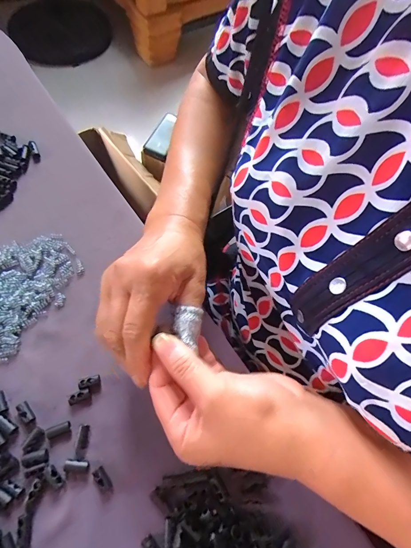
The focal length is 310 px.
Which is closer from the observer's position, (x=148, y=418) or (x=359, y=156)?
(x=359, y=156)

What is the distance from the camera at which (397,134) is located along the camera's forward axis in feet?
0.527

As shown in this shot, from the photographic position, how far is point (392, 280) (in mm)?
167

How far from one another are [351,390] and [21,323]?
0.941 feet

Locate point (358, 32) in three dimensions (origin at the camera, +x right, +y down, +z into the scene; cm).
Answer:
(8.4, -13.2, 16.9)

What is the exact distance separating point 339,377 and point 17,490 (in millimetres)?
256

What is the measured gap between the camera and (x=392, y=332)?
164mm

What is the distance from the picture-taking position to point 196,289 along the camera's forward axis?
0.241 meters

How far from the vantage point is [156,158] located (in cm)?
86.5

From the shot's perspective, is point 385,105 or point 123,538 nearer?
point 385,105

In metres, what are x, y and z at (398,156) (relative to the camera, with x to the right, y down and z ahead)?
(0.101, -0.062, 0.162)

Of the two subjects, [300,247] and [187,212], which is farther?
[187,212]

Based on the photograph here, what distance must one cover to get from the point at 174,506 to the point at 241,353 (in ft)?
0.581

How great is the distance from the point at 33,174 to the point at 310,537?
46.3 centimetres

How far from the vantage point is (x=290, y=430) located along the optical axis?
0.172 m

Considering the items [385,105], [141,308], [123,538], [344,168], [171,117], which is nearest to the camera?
[385,105]

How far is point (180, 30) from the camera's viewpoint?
1.387 m

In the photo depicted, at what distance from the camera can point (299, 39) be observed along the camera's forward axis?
0.200 m

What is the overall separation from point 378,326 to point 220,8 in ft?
5.931

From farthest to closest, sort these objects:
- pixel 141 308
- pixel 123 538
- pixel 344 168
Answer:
pixel 123 538 > pixel 141 308 > pixel 344 168

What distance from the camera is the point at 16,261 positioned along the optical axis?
12.71 inches

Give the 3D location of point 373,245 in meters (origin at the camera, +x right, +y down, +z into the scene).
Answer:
(0.094, -0.016, 0.175)

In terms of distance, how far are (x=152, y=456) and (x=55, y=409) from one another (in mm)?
93
